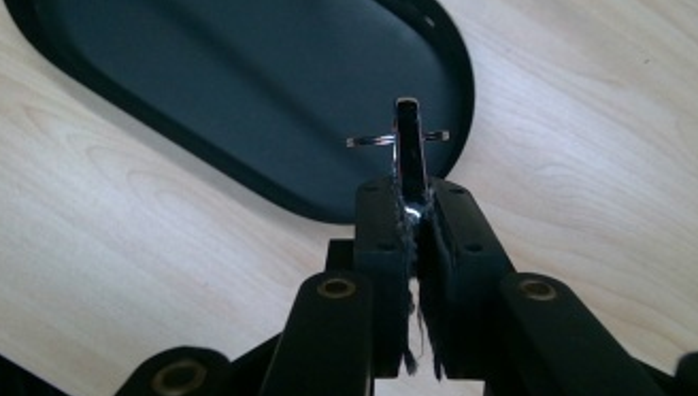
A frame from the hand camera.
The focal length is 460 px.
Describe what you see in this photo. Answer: A black gripper holds a small, shiny metal object with thin pieces sticking out on either side. Beyond it, a dark tray with a raised rim sits on a pale wood-grain surface. Some frayed material hangs between the gripper's jaws.
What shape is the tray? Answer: A long oval with rounded ends
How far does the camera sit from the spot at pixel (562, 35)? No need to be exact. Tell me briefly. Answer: About 299 mm.
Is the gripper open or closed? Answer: The gripper is nearly closed, with its jaws around a shiny metal object.
